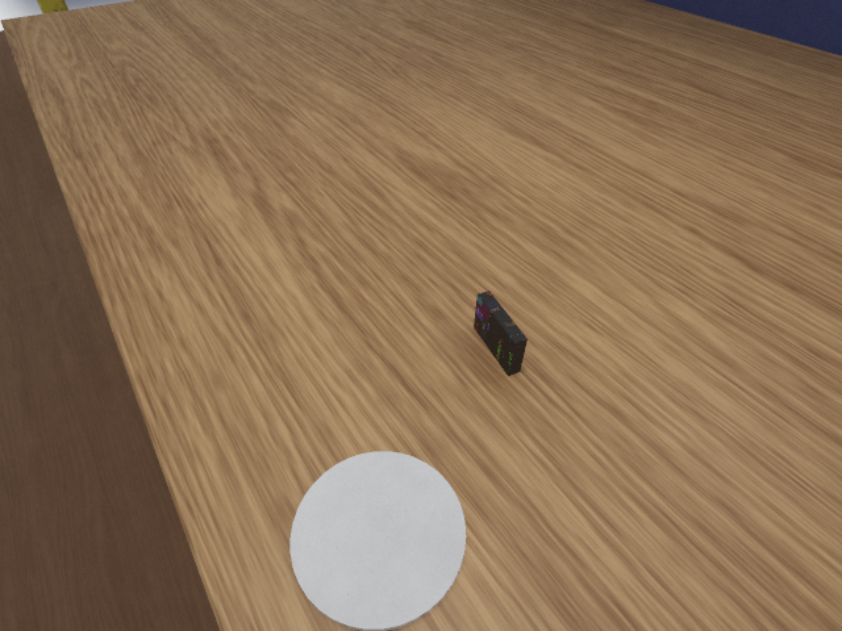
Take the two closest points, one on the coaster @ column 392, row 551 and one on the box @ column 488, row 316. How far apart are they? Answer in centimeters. About 9 centimetres.
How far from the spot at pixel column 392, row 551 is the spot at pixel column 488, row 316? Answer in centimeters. About 17 centimetres.
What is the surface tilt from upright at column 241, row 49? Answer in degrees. About 90 deg.
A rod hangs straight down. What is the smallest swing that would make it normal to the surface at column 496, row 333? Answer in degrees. About 89 deg.
